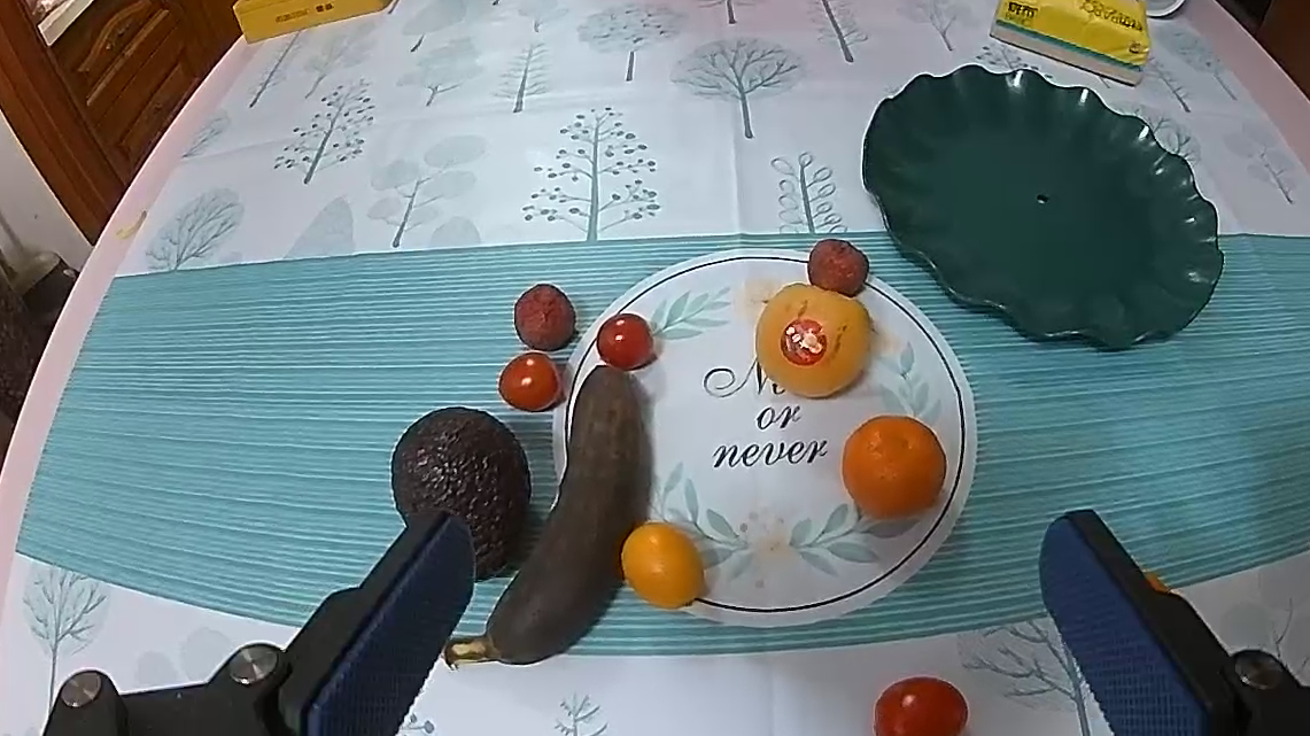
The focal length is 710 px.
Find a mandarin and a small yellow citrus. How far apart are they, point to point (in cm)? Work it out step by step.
Mandarin: at (892, 466), depth ≈ 27.8 cm
Small yellow citrus: at (663, 563), depth ≈ 25.8 cm
Difference across the image ≈ 9.7 cm
Depth difference = 27.8 - 25.8 = 2.0 cm
Straight-line distance = sqrt(difference across the image^2 + depth difference^2) = sqrt(9.7^2 + 2.0^2) = 9.9 cm
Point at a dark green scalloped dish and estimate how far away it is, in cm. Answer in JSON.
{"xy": [1041, 208], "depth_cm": 40.6}
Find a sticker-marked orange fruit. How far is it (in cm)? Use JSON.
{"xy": [812, 339], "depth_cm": 29.9}
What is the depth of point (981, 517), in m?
0.298
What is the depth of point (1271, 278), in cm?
38.8
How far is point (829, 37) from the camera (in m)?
0.527
